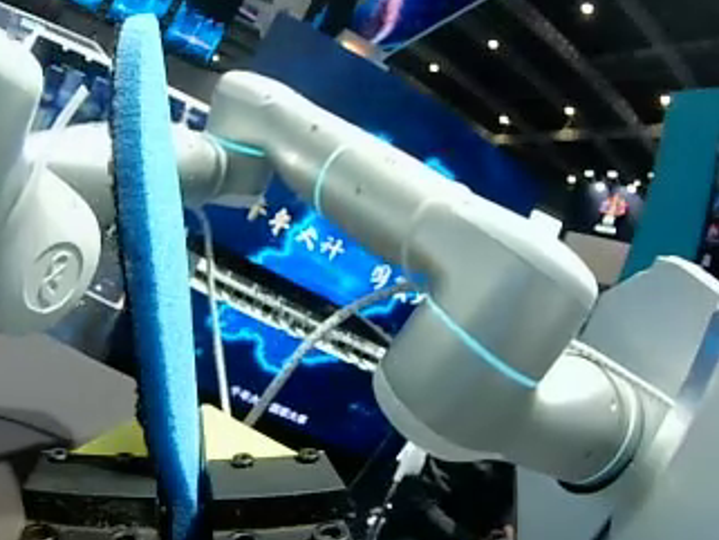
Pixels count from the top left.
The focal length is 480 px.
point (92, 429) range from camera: 68 centimeters
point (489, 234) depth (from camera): 33 centimeters
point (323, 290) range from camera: 252 centimeters
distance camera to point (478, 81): 690 centimeters
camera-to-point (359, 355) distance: 275 centimeters
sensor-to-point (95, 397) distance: 77 centimeters
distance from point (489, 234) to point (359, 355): 247 centimeters
